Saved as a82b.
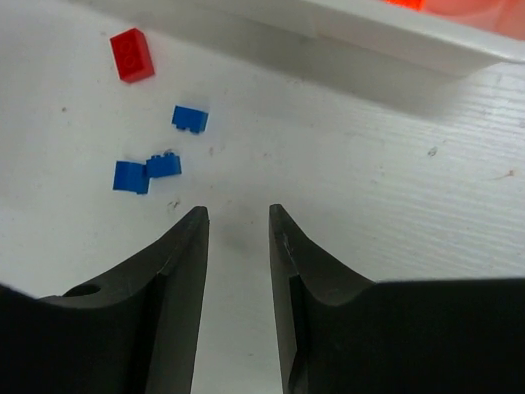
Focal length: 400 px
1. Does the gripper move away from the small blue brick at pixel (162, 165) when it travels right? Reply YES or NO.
YES
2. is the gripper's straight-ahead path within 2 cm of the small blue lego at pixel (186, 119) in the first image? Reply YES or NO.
NO
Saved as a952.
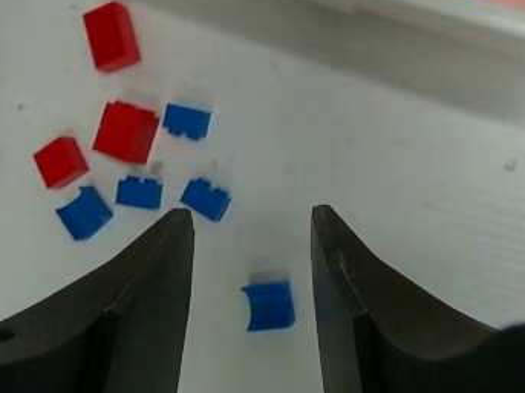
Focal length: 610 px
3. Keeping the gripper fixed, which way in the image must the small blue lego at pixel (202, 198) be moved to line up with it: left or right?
Right
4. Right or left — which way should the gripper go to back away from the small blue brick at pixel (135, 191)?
Right
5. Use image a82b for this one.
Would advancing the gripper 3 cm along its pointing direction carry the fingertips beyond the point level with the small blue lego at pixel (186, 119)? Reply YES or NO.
NO
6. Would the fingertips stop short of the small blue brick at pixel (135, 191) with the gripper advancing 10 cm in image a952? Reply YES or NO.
NO
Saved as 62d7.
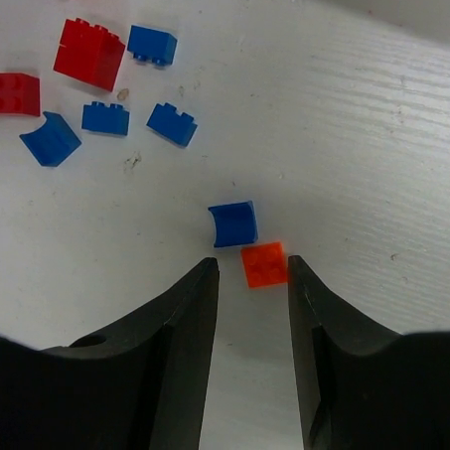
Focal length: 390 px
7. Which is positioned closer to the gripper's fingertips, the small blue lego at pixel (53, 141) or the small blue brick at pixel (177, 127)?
The small blue brick
